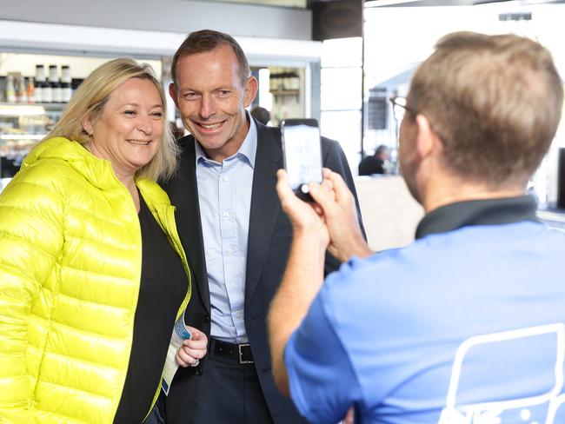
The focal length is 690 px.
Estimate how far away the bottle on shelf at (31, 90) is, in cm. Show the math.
Opposite edges: (29, 76), (30, 103)
Actual size ≈ 23.1 cm
Apparent size = √((30 - 29)² + (103 - 76)²) = 27 px
Depth = focal length × actual size / apparent size = 690 × 23.1 / 27 = 590.3 cm
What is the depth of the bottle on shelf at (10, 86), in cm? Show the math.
Opposite edges: (9, 74), (11, 102)
Actual size ≈ 24.6 cm
Apparent size = √((11 - 9)² + (102 - 74)²) = 28 px
Depth = focal length × actual size / apparent size = 690 × 24.6 / 28 = 606.2 cm
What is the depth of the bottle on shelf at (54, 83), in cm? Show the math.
Opposite edges: (52, 65), (56, 102)
Actual size ≈ 33.8 cm
Apparent size = √((56 - 52)² + (102 - 65)²) = 37 px
Depth = focal length × actual size / apparent size = 690 × 33.8 / 37 = 630.3 cm
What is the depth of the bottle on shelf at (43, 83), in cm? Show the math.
Opposite edges: (42, 64), (42, 102)
Actual size ≈ 33.3 cm
Apparent size = 102 - 64 = 38 px
Depth = focal length × actual size / apparent size = 690 × 33.3 / 38 = 604.7 cm
